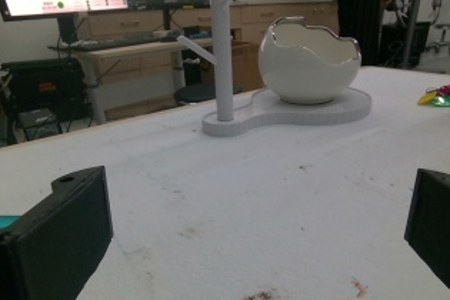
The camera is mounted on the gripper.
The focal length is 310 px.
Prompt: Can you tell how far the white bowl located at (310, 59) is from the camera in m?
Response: 0.370

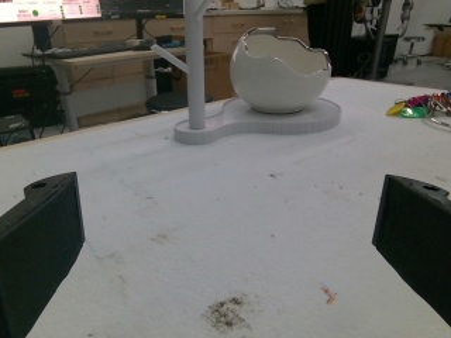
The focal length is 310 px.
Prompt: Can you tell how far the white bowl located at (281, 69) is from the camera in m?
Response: 0.370

